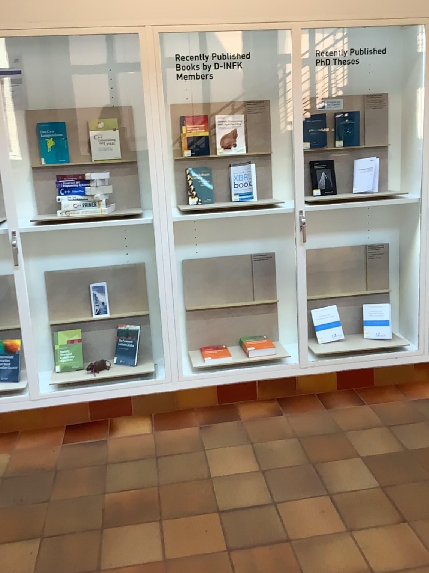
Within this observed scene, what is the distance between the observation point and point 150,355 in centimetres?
373

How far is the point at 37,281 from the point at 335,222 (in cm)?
188

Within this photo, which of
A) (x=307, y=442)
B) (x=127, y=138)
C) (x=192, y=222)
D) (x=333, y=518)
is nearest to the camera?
(x=333, y=518)

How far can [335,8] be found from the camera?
3.14 m

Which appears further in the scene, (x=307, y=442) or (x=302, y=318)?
(x=302, y=318)

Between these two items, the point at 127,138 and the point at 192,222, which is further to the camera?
the point at 192,222

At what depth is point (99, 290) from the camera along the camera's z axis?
3.73 metres

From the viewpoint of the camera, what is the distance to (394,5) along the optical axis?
318cm

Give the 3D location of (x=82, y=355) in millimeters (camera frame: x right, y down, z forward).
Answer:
(-815, 421, 3753)

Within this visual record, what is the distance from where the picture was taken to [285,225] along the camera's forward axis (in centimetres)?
383

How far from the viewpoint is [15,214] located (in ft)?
11.4

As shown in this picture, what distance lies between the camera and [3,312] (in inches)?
143

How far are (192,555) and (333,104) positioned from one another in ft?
8.67

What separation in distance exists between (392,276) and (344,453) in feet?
4.62

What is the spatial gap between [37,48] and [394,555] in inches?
121

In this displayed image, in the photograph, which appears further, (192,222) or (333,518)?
(192,222)

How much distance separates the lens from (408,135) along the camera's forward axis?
3.63m

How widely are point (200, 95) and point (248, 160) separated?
48cm

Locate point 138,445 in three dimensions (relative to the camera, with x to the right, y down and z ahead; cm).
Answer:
(-40, 83, 322)

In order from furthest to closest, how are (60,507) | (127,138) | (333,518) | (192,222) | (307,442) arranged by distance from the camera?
(192,222), (127,138), (307,442), (60,507), (333,518)

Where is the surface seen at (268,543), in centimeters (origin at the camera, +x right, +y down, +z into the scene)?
(21, 101, 242)

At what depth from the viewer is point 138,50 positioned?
3074 mm

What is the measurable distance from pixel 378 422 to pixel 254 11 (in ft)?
7.55
